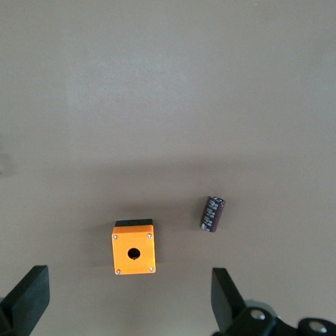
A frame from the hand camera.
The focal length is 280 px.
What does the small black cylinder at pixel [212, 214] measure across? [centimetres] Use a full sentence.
A gripper closing on the small black cylinder at pixel [212, 214] needs an opening of about 3.2cm.
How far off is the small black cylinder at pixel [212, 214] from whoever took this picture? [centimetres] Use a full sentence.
The small black cylinder at pixel [212, 214] appears at a camera distance of 50.9cm.
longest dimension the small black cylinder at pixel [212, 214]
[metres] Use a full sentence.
The estimate for the length of the small black cylinder at pixel [212, 214] is 0.067m.
